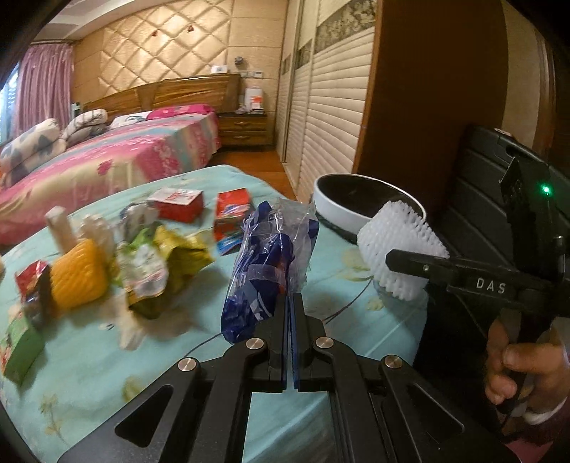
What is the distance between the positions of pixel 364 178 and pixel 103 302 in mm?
466

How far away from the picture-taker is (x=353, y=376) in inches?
2.29

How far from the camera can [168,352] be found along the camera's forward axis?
163 mm

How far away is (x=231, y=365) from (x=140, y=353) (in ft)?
0.54

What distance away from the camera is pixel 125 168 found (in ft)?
1.75

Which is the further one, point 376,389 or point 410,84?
point 410,84

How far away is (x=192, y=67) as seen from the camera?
5.568ft

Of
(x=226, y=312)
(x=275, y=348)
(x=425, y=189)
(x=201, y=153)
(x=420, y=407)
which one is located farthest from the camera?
(x=201, y=153)

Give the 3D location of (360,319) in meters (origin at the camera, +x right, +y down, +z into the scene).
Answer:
(0.071, 0.077, 0.205)

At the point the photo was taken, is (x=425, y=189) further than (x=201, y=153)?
No

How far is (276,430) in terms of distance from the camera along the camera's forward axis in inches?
4.74

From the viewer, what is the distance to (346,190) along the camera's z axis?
405 mm

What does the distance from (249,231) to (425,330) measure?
0.22 metres

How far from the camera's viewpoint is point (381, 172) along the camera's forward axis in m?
0.55

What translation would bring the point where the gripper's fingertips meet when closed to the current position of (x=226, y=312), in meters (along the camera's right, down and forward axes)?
(-0.035, 0.005, -0.013)

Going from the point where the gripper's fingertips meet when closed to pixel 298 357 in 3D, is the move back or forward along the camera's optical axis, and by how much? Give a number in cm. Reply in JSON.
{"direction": "back", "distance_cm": 5.9}

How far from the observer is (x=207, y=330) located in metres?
0.19

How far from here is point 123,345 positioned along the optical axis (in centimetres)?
15.7

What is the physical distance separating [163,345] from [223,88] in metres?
2.45

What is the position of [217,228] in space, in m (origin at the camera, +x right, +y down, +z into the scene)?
(-0.092, -0.017, 0.279)

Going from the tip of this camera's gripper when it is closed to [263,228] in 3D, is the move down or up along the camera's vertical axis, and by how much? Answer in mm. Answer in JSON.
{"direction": "up", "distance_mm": 43}

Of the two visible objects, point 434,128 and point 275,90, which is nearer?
point 434,128

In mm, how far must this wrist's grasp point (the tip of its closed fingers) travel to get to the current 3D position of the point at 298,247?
33

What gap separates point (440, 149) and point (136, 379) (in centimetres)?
81.1

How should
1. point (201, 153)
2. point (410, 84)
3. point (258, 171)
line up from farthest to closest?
point (258, 171)
point (201, 153)
point (410, 84)

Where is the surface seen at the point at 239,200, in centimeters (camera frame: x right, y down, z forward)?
(-7.2, -6.1, 31.5)

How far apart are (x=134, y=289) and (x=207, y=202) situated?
0.763 feet
